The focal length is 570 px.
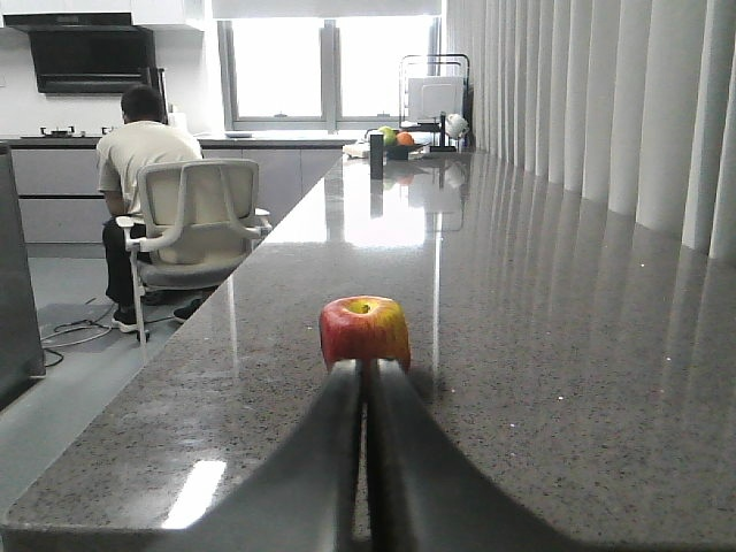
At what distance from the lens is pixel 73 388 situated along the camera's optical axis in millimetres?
2295

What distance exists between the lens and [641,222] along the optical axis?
1039 millimetres

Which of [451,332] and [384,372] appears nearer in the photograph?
[384,372]

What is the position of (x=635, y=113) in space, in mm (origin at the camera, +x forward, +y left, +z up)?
(1062, -499, 270)

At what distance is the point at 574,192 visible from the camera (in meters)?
1.43

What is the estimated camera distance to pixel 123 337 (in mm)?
2811

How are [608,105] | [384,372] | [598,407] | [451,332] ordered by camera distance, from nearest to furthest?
[384,372] → [598,407] → [451,332] → [608,105]

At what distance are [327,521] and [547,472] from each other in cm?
30.5

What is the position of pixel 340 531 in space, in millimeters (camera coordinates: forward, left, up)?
(64, 3, -31)

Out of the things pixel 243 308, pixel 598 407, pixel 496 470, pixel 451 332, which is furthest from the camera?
pixel 243 308

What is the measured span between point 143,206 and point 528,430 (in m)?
2.03

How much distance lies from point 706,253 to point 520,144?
128.3cm

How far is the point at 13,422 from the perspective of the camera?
80.56 inches

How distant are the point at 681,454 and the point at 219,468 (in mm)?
279

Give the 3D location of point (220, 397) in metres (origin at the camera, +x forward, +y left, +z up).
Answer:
(0.425, 0.109, -0.104)

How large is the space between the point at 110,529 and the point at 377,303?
0.22m

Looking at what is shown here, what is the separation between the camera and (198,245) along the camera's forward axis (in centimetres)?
226.1

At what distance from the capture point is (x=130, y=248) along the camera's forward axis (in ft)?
7.08

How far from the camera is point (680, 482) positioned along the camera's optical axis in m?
0.32

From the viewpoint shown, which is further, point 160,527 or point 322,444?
point 160,527

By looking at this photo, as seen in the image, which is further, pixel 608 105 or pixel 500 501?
pixel 608 105

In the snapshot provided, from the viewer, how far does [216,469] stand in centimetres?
33.8

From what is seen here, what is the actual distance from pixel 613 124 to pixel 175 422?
1.04m
